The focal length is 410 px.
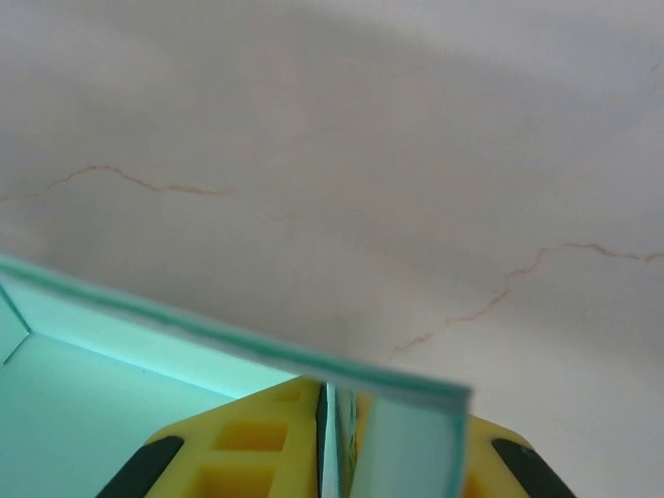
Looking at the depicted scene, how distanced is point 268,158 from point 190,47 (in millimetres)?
81

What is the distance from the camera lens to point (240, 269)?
0.652 feet

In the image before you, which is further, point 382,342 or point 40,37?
point 40,37

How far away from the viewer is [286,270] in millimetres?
198

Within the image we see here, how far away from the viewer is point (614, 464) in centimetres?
17.7

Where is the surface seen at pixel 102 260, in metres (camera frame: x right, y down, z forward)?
(-0.113, 0.006, 0.201)

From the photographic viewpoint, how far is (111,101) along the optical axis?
21.9 cm

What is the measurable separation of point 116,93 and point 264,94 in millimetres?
81

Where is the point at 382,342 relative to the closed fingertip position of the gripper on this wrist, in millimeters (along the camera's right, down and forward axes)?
(23, 10, 96)

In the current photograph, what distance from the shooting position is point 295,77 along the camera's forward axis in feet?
0.71

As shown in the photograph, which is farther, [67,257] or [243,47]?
[243,47]

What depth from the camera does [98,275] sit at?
7.87 inches

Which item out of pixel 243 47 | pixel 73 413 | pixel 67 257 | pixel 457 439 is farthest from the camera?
pixel 243 47

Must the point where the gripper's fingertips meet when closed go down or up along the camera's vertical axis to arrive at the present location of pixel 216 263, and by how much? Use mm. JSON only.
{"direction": "up", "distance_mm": 27}

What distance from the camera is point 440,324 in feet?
0.63

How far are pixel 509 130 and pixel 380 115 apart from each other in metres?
0.07

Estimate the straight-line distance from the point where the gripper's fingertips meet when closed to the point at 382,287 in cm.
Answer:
10.5

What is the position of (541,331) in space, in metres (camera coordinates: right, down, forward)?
(0.098, 0.038, 0.189)

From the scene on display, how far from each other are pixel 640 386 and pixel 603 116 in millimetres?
133

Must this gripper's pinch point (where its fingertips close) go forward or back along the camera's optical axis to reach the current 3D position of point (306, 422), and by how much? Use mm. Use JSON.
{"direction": "back", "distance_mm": 25}

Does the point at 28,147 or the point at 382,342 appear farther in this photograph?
the point at 28,147

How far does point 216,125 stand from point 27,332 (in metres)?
0.14

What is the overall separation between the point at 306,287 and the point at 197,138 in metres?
0.10

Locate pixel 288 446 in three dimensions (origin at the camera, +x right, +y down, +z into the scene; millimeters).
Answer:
(-6, 30, 61)

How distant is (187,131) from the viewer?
8.42 inches

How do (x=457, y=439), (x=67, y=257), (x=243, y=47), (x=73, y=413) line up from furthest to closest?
(x=243, y=47) > (x=67, y=257) > (x=73, y=413) > (x=457, y=439)

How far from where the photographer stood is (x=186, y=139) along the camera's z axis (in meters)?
0.21
